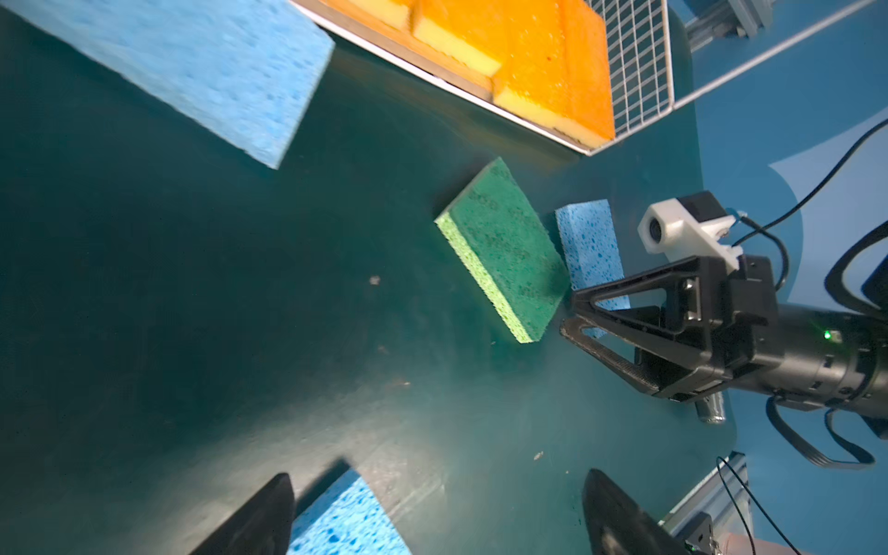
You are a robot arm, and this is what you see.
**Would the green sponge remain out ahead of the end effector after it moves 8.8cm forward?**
Yes

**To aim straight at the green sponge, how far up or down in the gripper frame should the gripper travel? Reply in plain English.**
Go 3.0cm up.

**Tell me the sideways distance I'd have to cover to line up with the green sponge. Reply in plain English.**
For the green sponge: 3.6cm to the right.

